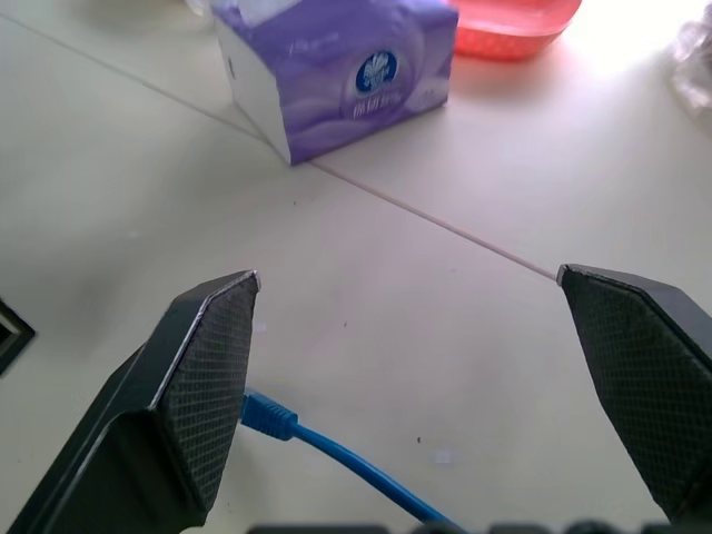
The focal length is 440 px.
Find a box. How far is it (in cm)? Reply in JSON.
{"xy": [325, 72], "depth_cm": 22.3}
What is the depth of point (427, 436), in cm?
15.1
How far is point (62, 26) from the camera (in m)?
0.381
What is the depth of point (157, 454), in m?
0.061
